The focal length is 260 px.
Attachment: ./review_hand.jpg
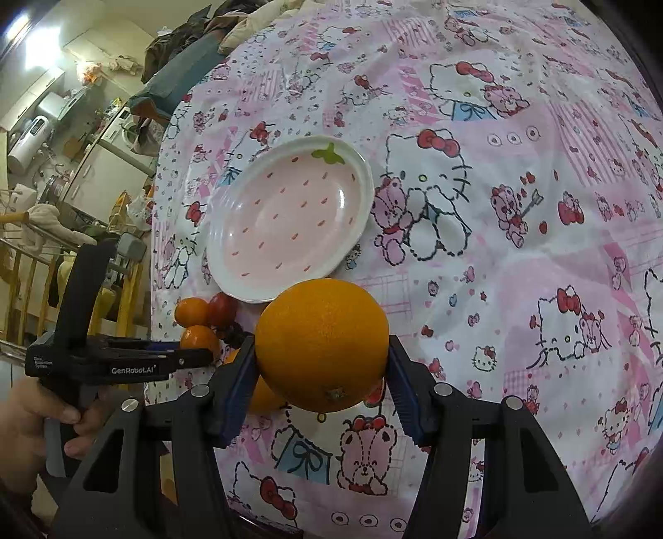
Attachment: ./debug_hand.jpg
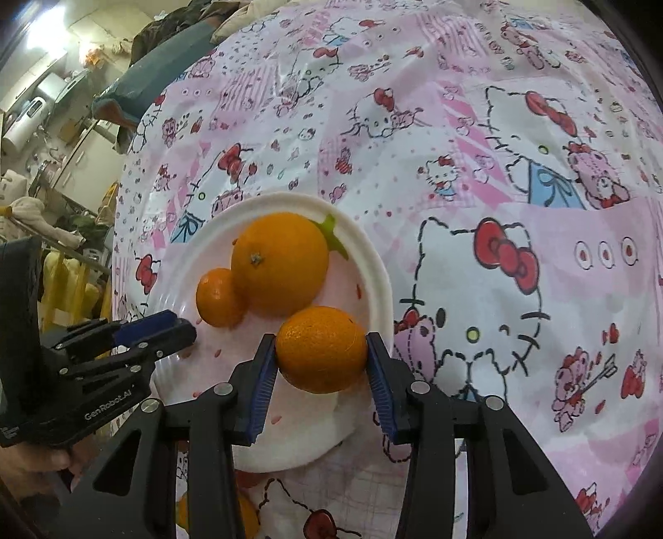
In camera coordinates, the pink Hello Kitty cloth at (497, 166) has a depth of 5.2 in.
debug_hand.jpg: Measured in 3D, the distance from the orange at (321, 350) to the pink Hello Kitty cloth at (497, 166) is 6.3 in.
